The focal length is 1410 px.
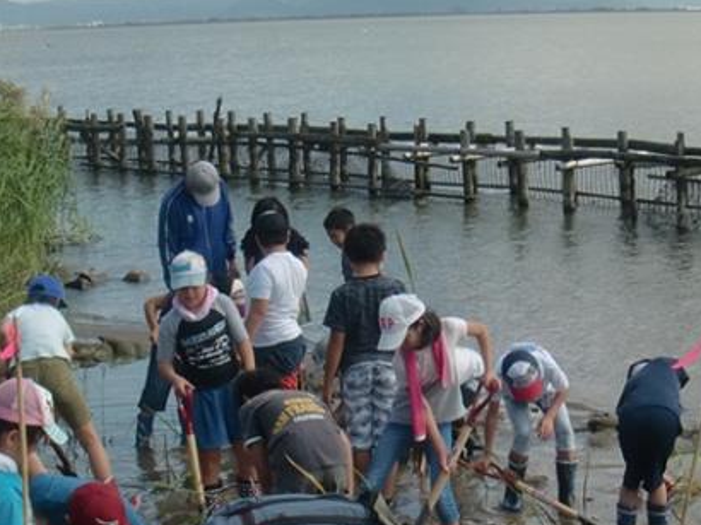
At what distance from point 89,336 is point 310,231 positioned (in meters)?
13.0

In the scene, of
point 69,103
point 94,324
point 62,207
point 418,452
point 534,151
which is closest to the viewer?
point 418,452

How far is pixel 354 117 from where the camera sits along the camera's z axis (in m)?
60.7

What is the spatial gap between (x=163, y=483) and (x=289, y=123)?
24185mm

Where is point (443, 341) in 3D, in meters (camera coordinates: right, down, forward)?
(0.47, 0.39, 7.05)

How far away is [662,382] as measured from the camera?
7221mm

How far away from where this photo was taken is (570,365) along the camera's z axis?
15434mm

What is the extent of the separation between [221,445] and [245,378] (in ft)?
7.15

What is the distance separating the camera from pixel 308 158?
33411 millimetres

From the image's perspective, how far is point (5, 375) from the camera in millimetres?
10817

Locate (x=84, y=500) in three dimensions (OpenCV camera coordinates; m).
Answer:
(-0.83, 0.74, 4.43)

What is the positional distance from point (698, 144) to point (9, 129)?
111 feet

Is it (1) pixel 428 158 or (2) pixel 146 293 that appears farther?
(1) pixel 428 158

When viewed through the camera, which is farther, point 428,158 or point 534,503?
point 428,158

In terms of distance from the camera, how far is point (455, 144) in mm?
31108

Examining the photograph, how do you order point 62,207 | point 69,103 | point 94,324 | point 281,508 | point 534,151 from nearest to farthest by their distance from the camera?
point 281,508, point 94,324, point 62,207, point 534,151, point 69,103

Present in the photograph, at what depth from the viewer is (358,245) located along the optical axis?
7.41 m

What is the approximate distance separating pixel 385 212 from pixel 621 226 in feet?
17.9

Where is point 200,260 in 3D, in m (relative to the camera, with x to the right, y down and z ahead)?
(-0.80, 0.00, 7.69)

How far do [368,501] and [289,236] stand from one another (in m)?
4.20

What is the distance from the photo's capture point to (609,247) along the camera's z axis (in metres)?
24.3

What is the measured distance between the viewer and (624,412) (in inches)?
284

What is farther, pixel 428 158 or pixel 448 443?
pixel 428 158
